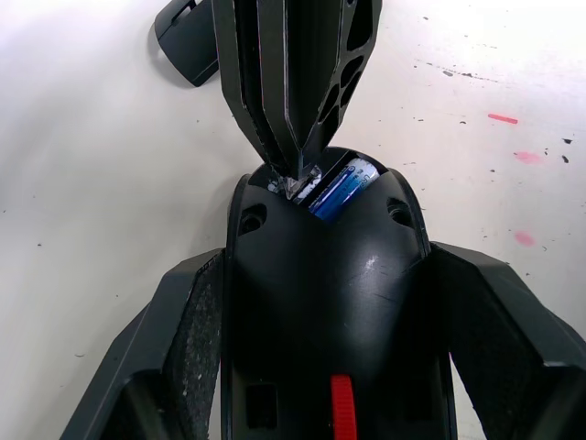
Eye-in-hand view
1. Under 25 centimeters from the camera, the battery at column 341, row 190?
yes
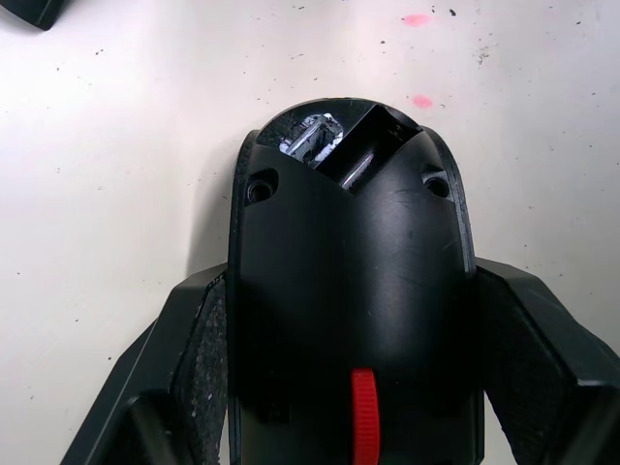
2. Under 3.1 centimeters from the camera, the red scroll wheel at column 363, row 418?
no
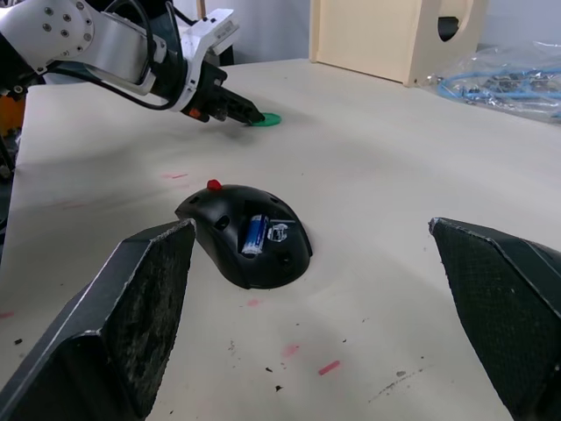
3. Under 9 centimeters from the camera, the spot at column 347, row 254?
no
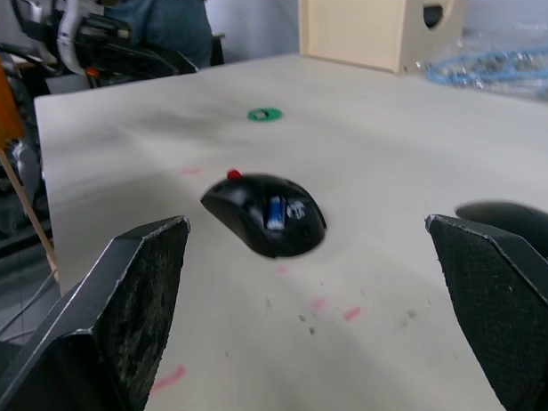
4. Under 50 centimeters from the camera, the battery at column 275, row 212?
yes
